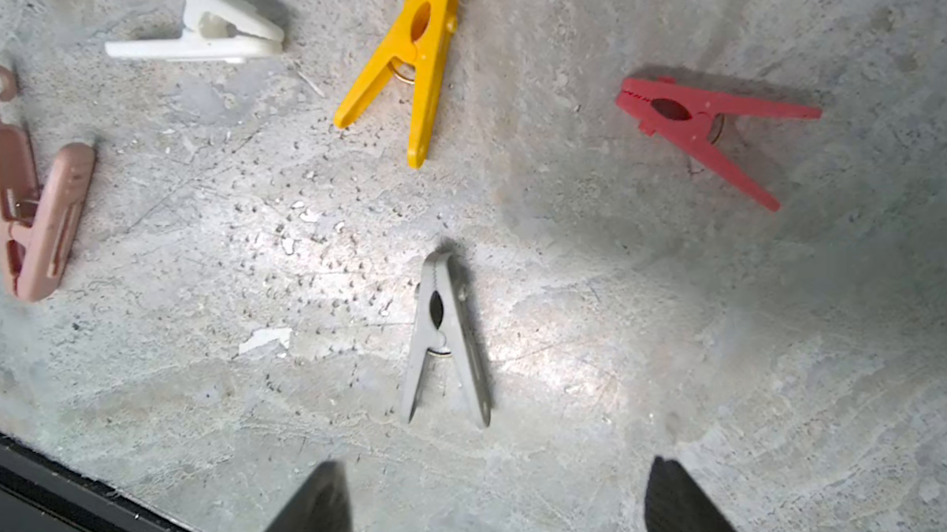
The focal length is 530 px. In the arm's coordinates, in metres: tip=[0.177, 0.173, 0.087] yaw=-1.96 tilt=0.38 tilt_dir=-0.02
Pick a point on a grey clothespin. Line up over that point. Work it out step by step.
Grey clothespin: at (445, 341)
Going straight down, the gripper lands at: (526, 320)
Offset right in the picture ≈ -0.027 m
Offset up in the picture ≈ -0.006 m
Picture right, in the arm's axes = (cos(yaw), sin(yaw)) = (cos(-1.96), sin(-1.96)) = (-0.379, -0.925)
Picture up, in the arm's axes = (-sin(yaw), cos(yaw)) = (0.925, -0.379)
Move = offset right · picture right + offset up · picture up = -0.027 · (-0.379, -0.925) + (-0.006) · (0.925, -0.379) = (0.005, 0.027) m
Target = tip + move = (0.177, 0.173) + (0.005, 0.027) = (0.182, 0.200) m
Distance to move = √(0.005² + 0.027²) = 0.027 m
Lined up already (within 0.02 m)? 0.027 ≥ 0.02, so no
